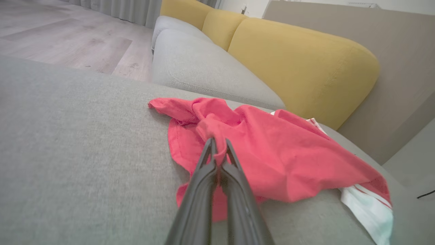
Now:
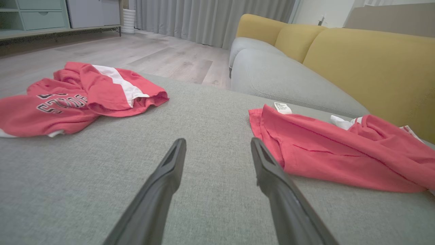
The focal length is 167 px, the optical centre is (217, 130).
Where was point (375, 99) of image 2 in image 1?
[287, 88]
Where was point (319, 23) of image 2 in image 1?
[242, 12]
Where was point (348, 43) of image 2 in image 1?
[266, 33]
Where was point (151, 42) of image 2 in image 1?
[45, 9]
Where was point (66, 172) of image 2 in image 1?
out of view
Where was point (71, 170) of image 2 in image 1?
out of view
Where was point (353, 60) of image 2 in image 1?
[269, 51]
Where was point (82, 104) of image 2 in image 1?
out of view
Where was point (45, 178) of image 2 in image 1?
out of view
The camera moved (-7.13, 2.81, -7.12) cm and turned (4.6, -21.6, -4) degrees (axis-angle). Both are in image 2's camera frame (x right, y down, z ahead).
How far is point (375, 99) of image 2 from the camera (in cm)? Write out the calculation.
Match in image 1: (287, 88)
Lens distortion: too large to triangulate
Estimated depth: about 72.9 cm
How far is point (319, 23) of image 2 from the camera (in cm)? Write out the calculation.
Match in image 1: (242, 12)
Lens distortion: small
Corrected for the turn = (242, 12) rotated by (-4.6, 21.6, 4) degrees = (319, 20)
Disparity in y = 20 - 23 = -3 px, too small to triangulate
Estimated depth: about 198.4 cm
